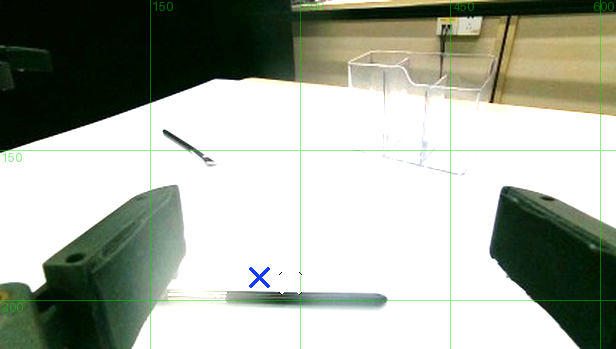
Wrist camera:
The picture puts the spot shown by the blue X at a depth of 22.4 cm.
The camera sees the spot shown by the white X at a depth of 21.6 cm.
